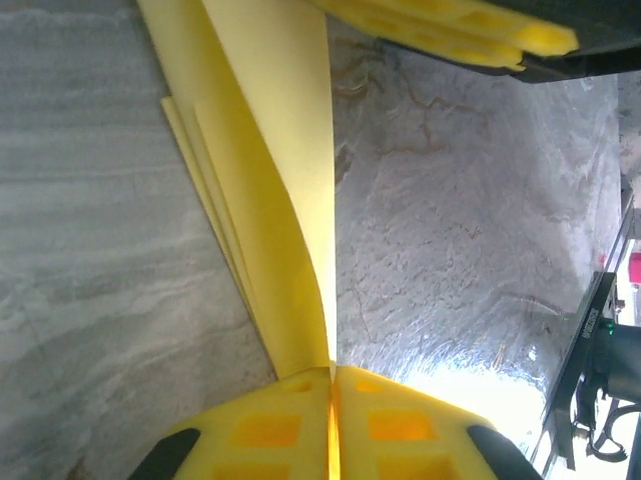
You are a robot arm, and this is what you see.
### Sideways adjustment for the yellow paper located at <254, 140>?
left 1.6 centimeters

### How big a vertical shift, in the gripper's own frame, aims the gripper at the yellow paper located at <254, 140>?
up 5.5 centimeters

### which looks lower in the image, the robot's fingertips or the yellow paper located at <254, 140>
the robot's fingertips

